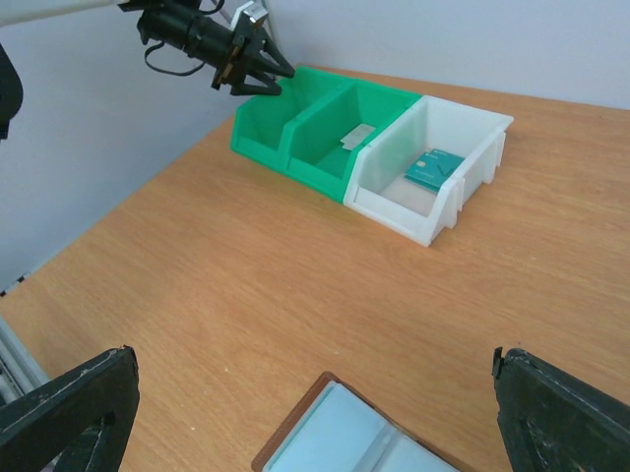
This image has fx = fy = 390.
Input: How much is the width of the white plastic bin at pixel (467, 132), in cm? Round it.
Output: 13 cm
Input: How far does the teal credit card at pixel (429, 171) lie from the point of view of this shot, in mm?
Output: 510 mm
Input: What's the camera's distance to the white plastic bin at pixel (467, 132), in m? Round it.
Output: 0.49 m
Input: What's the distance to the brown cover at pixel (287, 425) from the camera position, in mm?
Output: 338 mm
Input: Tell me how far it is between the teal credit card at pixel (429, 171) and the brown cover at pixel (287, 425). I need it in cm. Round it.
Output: 35 cm
